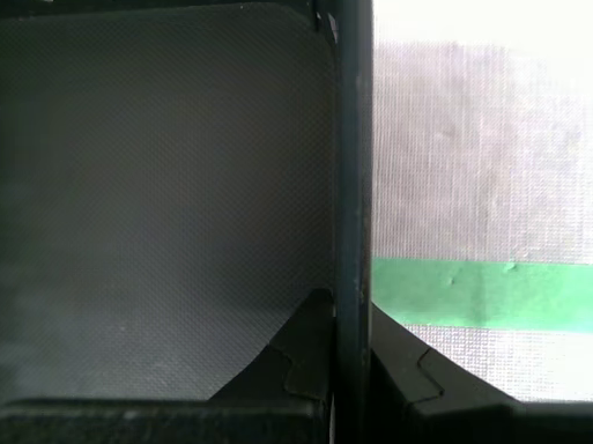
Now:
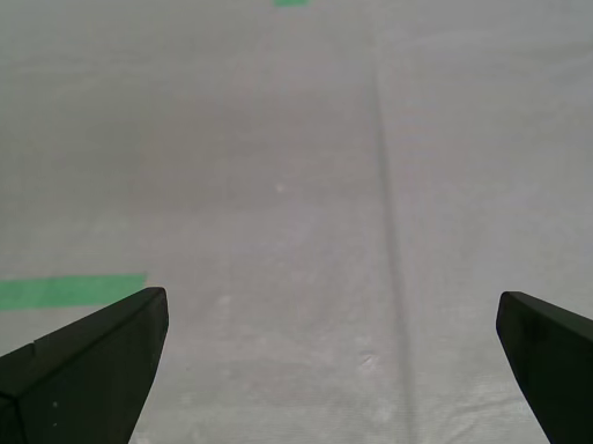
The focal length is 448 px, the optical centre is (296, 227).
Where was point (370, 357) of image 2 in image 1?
out of view
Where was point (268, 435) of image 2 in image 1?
out of view
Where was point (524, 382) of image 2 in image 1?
on the gripper
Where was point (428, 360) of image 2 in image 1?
out of view
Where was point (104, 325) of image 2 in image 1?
on the gripper
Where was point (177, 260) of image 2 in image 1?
out of view
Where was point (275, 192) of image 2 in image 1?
out of view
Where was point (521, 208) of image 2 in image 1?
out of view
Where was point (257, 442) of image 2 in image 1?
out of view
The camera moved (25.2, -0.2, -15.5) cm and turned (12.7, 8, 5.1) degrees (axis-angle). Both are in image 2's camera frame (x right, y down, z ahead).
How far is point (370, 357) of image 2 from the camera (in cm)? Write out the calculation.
Same point in image 1: out of view, so can't triangulate
Estimated depth: about 27.6 cm
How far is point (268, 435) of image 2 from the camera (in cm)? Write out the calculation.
Same point in image 1: out of view, so can't triangulate
Estimated depth: about 26.6 cm
